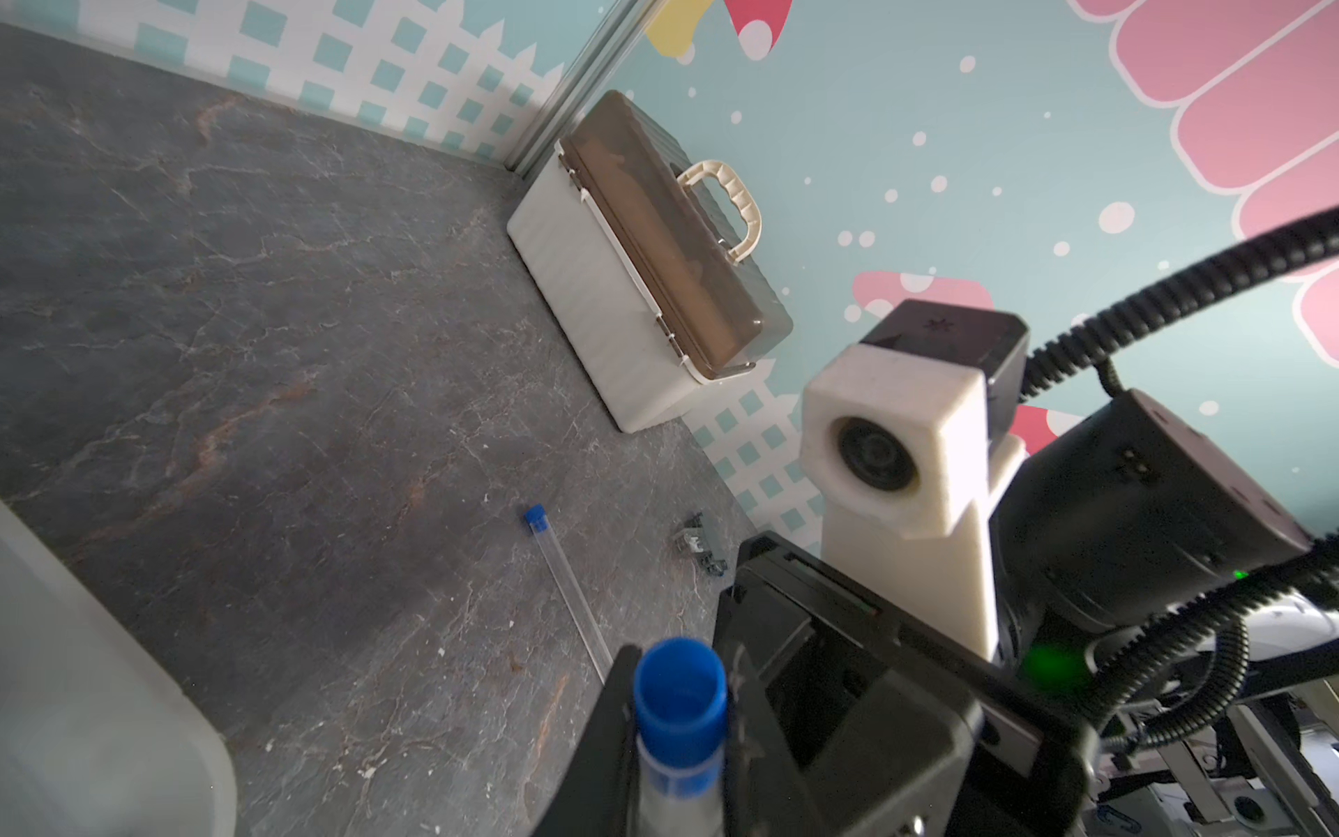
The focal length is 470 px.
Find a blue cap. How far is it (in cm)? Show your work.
Position in the image: (681, 672)
Edges: (635, 704), (726, 702)
Span in the image = √((726 − 635)² + (704 − 702)²) = 91 px
Physical span ≈ 1.5 cm
Depth = focal length × physical span / span in the image = 470 × 1.5 / 91 = 7.7 cm
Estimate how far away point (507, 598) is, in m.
0.346
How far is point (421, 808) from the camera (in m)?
0.248
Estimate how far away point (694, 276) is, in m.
0.506
